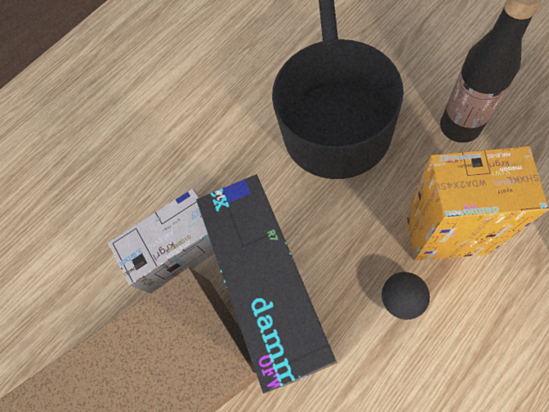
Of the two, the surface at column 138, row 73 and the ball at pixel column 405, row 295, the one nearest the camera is the ball at pixel column 405, row 295.
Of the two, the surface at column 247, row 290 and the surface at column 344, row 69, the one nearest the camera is the surface at column 247, row 290.
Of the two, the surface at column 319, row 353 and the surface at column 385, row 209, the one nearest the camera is the surface at column 319, row 353.
